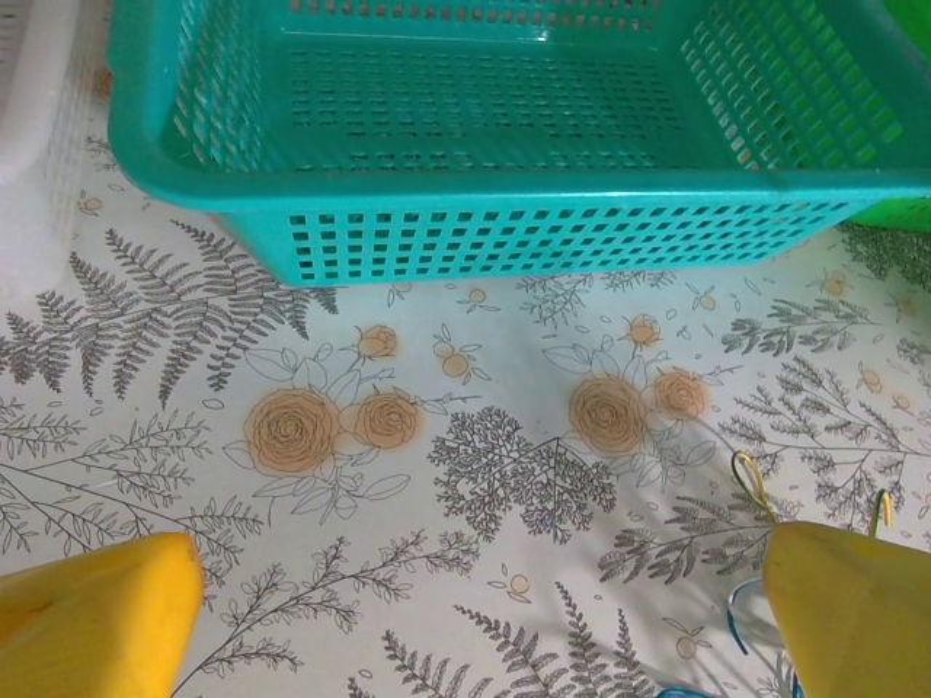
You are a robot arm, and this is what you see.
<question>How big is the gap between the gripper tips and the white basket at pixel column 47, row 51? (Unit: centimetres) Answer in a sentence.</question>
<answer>It measures 21.4cm.</answer>
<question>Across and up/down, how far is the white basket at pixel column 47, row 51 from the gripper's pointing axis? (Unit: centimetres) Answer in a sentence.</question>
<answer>The gripper should go 14.2cm to the left and 7.9cm up.</answer>
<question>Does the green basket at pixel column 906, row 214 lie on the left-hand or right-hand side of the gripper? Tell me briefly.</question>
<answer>Right, I think.</answer>
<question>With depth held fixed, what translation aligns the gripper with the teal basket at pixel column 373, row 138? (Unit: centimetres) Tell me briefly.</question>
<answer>Roughly 5.9cm to the left and 3.9cm up.</answer>
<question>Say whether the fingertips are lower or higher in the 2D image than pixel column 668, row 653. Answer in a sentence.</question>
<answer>In the 2D image, the fingertips appear higher than pixel column 668, row 653.</answer>
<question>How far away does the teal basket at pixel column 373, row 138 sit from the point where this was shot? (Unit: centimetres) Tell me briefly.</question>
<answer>32.8cm, roughly.</answer>
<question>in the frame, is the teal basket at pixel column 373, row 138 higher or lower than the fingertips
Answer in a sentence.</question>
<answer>The teal basket at pixel column 373, row 138 is higher in the frame.</answer>
